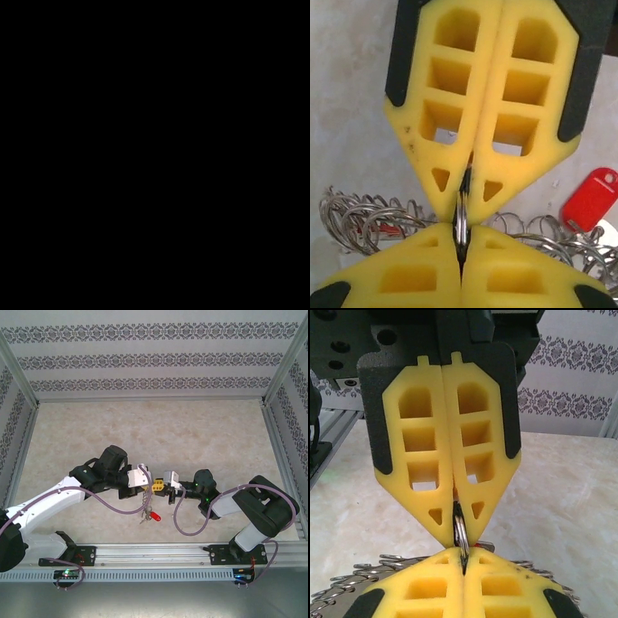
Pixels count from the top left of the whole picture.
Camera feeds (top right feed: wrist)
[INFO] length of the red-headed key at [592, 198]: 4.9 centimetres
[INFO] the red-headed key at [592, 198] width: 2.3 centimetres
